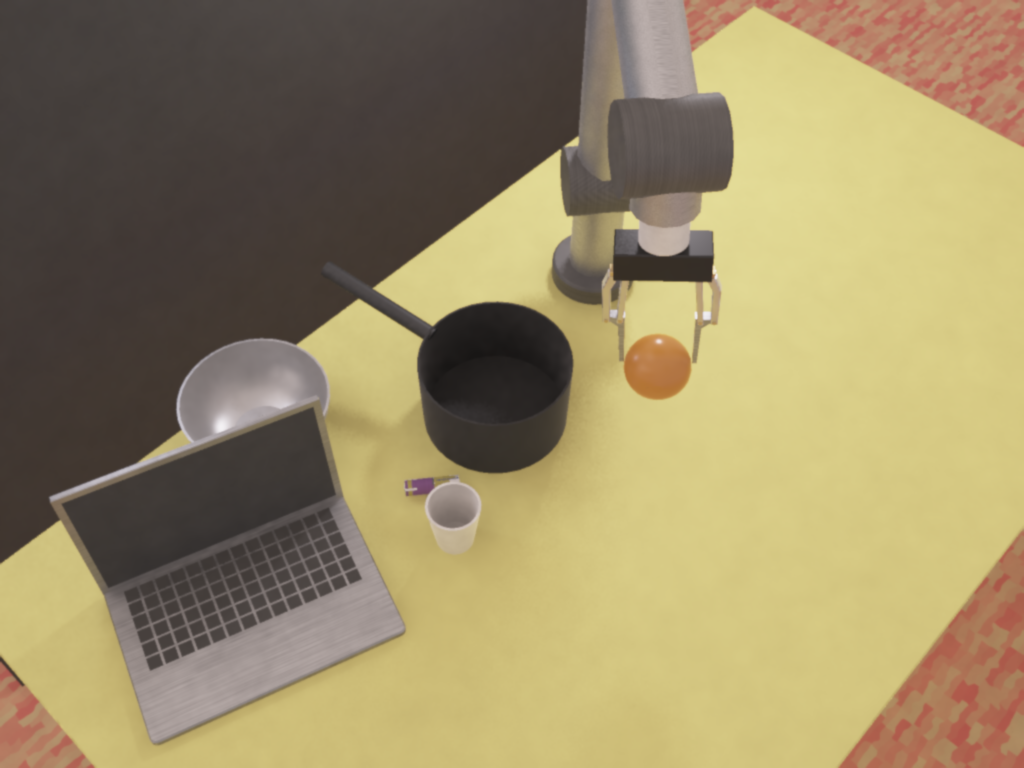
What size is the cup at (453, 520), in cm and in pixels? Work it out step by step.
True size: about 8.7 cm
Edges: (453, 482), (453, 553)
Apparent size = 553 - 482 = 71 px
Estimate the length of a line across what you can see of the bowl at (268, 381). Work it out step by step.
True size: about 18.9 cm
Edges: (178, 398), (324, 372)
Apparent size = sqrt((324 - 178)^2 + (398 - 372)^2) = 148 px
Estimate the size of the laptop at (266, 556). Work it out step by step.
True size: about 30.8 cm
Edges: (111, 618), (355, 521)
Apparent size = sqrt((355 - 111)^2 + (618 - 521)^2) = 263 px
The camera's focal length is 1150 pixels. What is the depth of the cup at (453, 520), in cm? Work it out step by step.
Distance from the camera = focal length * true size / apparent size = 1150 * 8.7 / 71 = 140.9 cm
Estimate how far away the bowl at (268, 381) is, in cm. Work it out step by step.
Distance from the camera = focal length * true size / apparent size = 1150 * 18.9 / 148 = 146.9 cm
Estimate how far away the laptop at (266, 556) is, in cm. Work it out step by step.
Distance from the camera = focal length * true size / apparent size = 1150 * 30.8 / 263 = 134.7 cm
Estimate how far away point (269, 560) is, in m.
1.416
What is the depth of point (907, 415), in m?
1.567
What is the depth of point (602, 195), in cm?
152.0
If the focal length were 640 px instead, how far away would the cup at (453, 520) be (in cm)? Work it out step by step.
Distance from the camera = focal length * true size / apparent size = 640 * 8.7 / 71 = 78.4 cm
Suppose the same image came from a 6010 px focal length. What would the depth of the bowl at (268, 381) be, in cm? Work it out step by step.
Distance from the camera = focal length * true size / apparent size = 6010 * 18.9 / 148 = 767.5 cm
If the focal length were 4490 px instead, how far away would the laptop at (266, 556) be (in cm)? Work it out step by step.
Distance from the camera = focal length * true size / apparent size = 4490 * 30.8 / 263 = 525.8 cm
